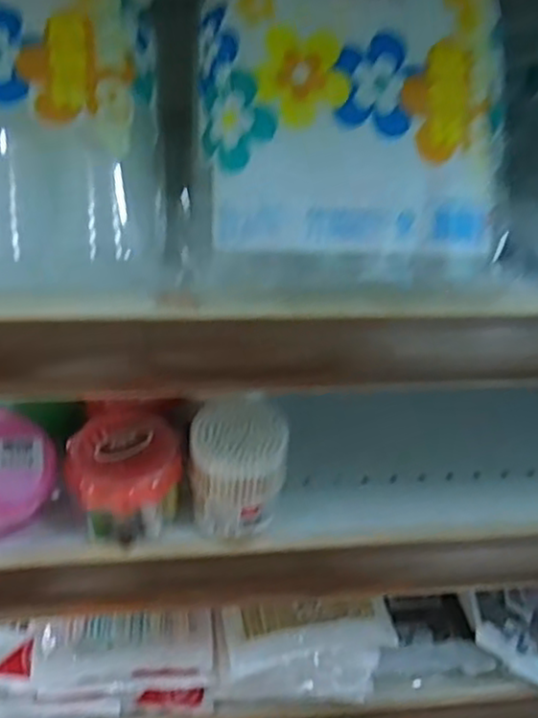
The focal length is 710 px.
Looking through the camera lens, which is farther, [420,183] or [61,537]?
[61,537]

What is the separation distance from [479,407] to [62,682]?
39.0 cm

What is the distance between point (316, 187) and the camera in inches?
13.58

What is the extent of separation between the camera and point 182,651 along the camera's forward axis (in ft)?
1.989

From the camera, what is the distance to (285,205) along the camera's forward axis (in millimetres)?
347

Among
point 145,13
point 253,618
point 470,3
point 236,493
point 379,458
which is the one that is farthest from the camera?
point 253,618

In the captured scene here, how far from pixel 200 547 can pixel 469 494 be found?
0.215m

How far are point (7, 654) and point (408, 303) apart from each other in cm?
45.6

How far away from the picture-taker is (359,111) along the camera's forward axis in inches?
13.32

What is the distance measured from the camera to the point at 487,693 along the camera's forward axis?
67.6 centimetres

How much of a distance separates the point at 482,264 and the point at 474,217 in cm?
2.7

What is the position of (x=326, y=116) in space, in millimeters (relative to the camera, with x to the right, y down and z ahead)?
(28, -118, 339)

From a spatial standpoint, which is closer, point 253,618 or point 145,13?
point 145,13

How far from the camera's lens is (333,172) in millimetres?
343

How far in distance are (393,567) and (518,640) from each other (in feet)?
0.525

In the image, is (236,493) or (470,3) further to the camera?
(236,493)

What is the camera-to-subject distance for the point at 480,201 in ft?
1.174

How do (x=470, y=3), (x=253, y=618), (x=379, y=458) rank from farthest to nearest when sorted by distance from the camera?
(x=253, y=618) > (x=379, y=458) > (x=470, y=3)

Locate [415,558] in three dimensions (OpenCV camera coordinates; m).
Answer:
(0.124, 0.167, 0.613)

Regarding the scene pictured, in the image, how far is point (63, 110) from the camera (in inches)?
13.17

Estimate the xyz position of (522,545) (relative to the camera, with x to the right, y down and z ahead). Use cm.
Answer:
(21.2, 15.6, 60.4)

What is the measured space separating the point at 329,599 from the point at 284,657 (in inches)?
2.24

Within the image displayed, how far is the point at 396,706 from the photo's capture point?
2.190 ft
